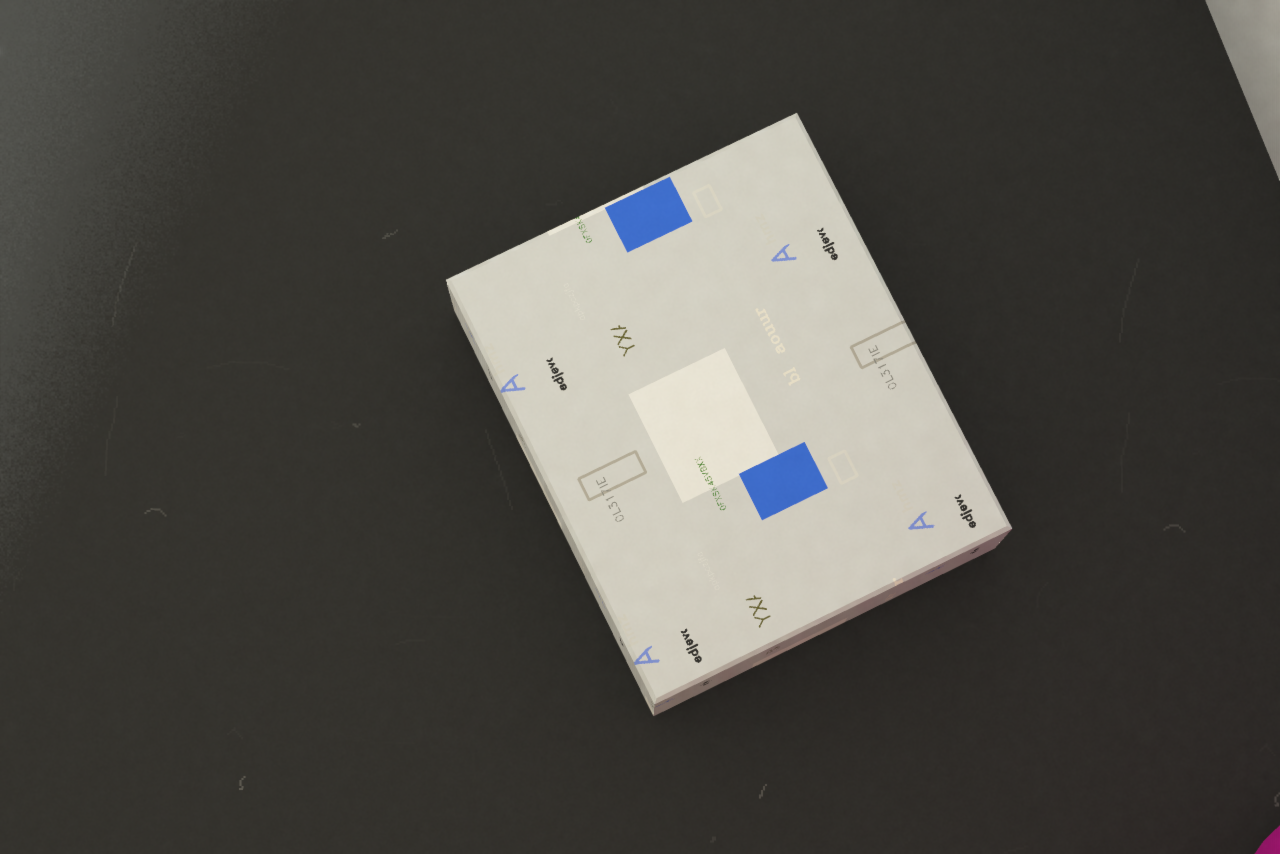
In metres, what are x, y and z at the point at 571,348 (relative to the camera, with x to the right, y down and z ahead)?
(-0.012, -0.014, 0.535)

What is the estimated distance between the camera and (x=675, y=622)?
1.728ft

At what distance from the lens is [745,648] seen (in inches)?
20.71

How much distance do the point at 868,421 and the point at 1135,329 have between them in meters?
0.064

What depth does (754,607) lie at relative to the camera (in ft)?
1.730

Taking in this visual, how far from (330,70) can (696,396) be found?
10.2cm

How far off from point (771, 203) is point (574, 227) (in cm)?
3.6

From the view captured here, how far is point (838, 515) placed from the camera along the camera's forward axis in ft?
1.740

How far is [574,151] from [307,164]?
0.051 m

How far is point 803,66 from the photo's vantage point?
574 mm

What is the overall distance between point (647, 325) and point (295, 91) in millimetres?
90

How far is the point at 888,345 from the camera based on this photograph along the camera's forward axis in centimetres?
53.6

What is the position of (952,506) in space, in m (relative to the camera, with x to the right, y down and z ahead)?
(0.056, 0.014, 0.531)

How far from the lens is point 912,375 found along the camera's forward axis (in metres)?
0.535

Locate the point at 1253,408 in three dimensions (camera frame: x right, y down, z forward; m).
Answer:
(0.116, -0.004, 0.562)

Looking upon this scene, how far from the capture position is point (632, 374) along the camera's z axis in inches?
21.05

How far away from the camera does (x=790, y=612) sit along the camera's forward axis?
527mm

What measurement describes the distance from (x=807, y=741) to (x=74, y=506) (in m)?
0.145
